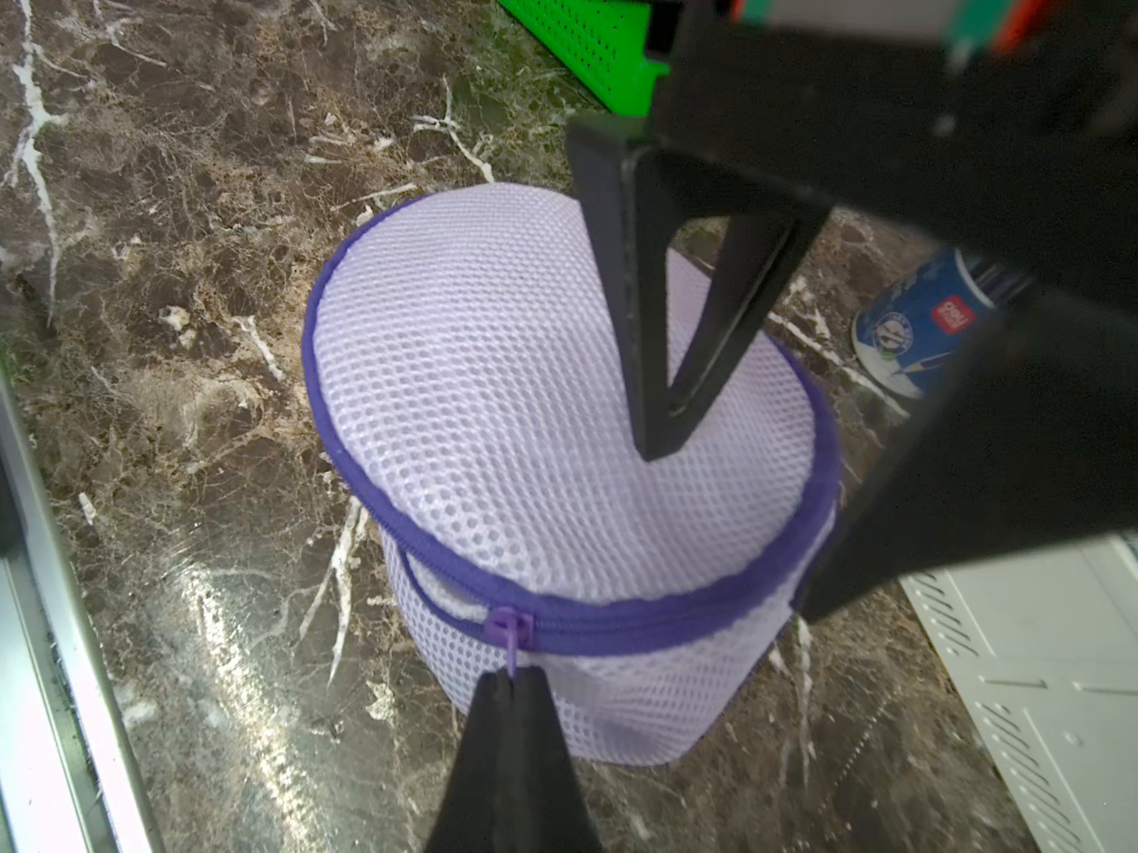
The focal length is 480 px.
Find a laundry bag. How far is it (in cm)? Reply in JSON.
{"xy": [602, 561], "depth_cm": 10.5}
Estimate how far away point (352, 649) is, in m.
0.211
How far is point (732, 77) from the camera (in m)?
0.061
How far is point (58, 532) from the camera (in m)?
0.216
